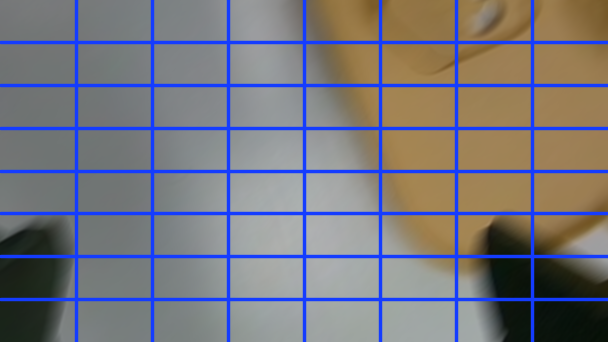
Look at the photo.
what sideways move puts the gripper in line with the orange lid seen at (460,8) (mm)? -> 71 mm to the right
